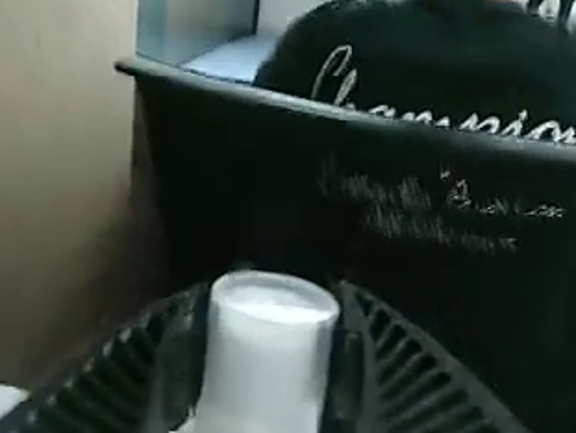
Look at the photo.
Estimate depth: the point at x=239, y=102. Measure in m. Around 0.677 meters
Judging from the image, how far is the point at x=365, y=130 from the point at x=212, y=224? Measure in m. Around 0.185 meters
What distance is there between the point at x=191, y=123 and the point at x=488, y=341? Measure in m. Around 0.321 meters
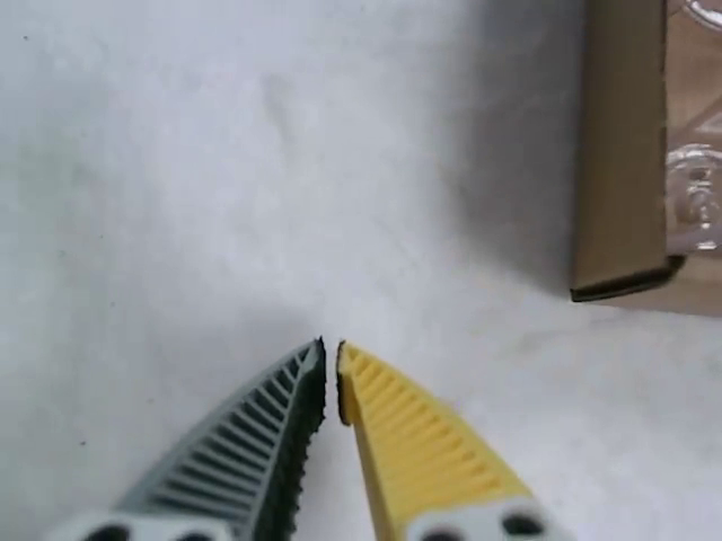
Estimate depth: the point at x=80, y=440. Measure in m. Around 0.142 meters
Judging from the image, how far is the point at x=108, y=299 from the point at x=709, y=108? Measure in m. Around 0.175 meters
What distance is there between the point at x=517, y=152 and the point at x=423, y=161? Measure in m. Around 0.026 meters
